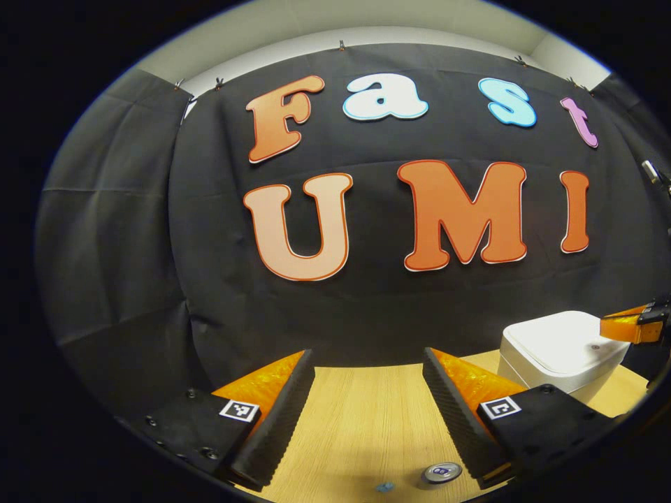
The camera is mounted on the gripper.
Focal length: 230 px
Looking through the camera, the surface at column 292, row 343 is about 53 centimetres away.
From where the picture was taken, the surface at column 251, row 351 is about 52 centimetres away.
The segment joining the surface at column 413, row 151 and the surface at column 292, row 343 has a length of 59 centimetres.
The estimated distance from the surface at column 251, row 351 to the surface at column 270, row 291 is 20 centimetres.
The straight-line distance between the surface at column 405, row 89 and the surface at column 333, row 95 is 18 centimetres.
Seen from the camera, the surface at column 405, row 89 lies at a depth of 39 centimetres.
